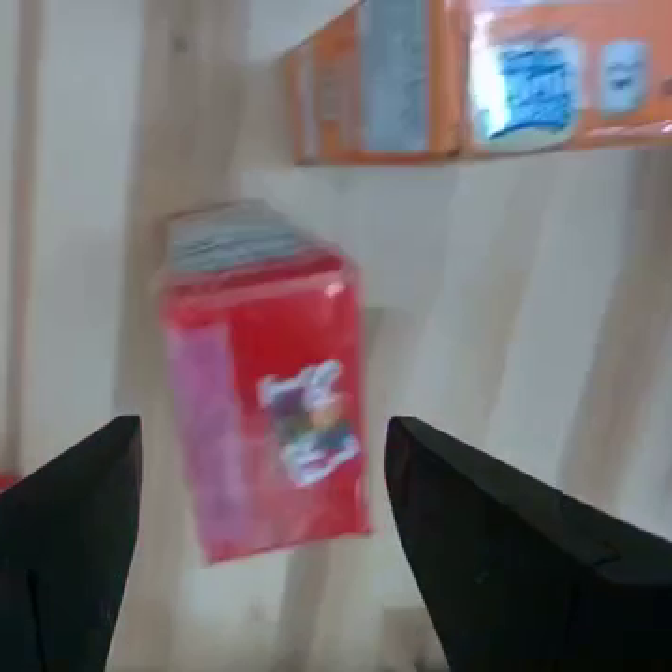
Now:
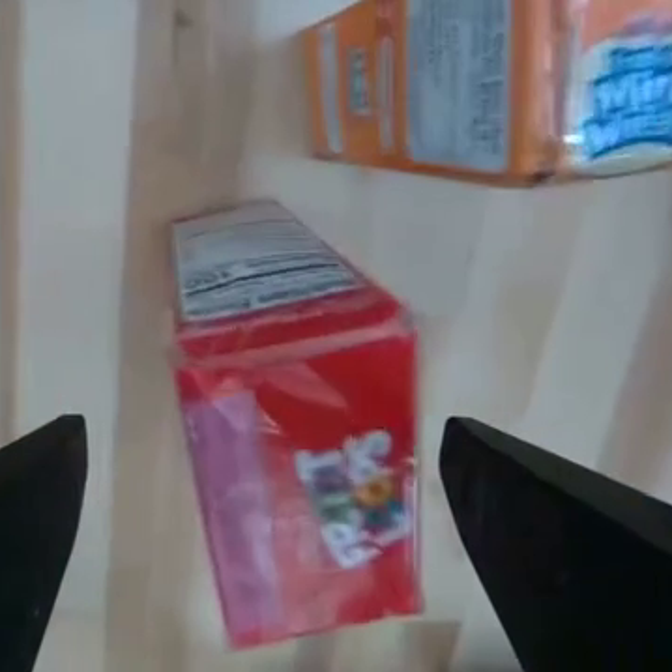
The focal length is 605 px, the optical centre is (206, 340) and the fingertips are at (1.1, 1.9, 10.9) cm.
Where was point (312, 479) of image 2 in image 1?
[274, 403]
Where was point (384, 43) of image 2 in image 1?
[344, 59]
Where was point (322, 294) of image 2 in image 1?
[286, 254]
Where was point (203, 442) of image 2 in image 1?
[182, 371]
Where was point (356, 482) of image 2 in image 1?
[311, 406]
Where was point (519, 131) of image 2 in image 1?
[436, 117]
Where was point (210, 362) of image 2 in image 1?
[189, 302]
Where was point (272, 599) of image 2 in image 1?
[240, 516]
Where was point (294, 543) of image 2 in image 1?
[259, 462]
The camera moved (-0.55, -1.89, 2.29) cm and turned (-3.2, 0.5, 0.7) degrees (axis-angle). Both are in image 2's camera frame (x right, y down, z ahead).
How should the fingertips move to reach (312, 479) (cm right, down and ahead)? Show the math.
In image 1: (274, 403)
Lens distortion: small
Without the rotation = (274, 403) rotated by (3.2, -0.5, -0.7) degrees = (269, 368)
Disparity in y = 368 - 479 = -111 px
Pixels from centre = 368 - 340 = 28 px
Depth = (focal length × move down - pixels from centre × move ahead) / disparity = (605 × (-1.89) - 28 × 2.29) / (-111) = (-1143.45 - 64.12) / (-111) = -1207.57 / (-111) = 10.9 cm
Right of the camera = (x - centre x) × depth / focal length = (312 - 206) × 10.9 / 605 = 1.9 cm
Down from the camera = (y - centre y) × depth / focal length = (479 - 340) × 10.9 / 605 = 2.5 cm
From the fingertips = (right, down, depth) - fingertips = (1.9, 2.5, 10.9) - (1.1, 1.9, 10.9) = (0.8, 0.6, 0.0) cm
Between the fingers? yes
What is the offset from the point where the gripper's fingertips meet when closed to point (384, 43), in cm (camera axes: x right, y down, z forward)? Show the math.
In image 1: (344, 59)
Lens distortion: small
Without the rotation = (344, 59) rotated by (3.2, -0.5, -0.7) degrees = (339, 16)
Disparity in x = 339 - 384 = -45 px
Pixels from centre = 339 - 206 = 133 px
Depth = (focal length × move right - pixels from centre × move ahead) / disparity = (605 × (-0.55) - 133 × 2.29) / (-45) = (-332.75 - 304.57) / (-45) = -637.32 / (-45) = 14.2 cm
Right of the camera = (x - centre x) × depth / focal length = (384 - 206) × 14.2 / 605 = 4.2 cm
Down from the camera = (y - centre y) × depth / focal length = (43 - 340) × 14.2 / 605 = -7.0 cm
From the fingertips = (right, down, depth) - fingertips = (4.2, -7.0, 14.2) - (1.1, 1.9, 10.9) = (3.1, -8.9, 3.3) cm
Between the fingers? no
